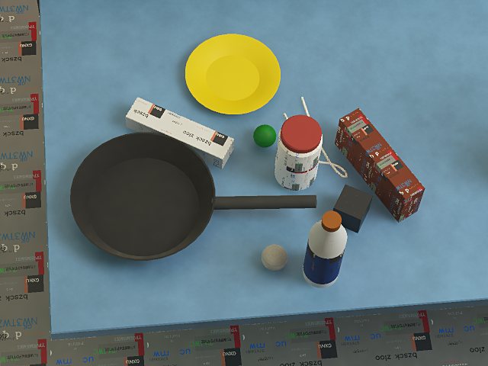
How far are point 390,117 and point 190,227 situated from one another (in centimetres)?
41.3

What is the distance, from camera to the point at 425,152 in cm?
227.1

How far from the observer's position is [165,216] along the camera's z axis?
218.9 cm

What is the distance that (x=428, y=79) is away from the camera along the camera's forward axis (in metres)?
2.342

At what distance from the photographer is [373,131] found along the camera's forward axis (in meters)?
2.188

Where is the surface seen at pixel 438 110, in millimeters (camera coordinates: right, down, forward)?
(345, -129, 2313)

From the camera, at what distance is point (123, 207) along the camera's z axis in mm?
2193

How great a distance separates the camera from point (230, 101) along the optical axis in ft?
7.539

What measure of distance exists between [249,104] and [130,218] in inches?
11.77

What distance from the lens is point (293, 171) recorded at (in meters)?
2.162

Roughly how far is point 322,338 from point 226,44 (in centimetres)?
78.1

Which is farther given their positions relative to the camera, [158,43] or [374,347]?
[374,347]

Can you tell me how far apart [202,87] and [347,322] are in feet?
2.542

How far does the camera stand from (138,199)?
2202 mm

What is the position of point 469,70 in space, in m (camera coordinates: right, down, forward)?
(0.406, -0.203, 2.355)

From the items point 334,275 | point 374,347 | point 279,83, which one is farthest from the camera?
point 374,347

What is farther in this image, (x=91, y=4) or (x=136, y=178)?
(x=91, y=4)
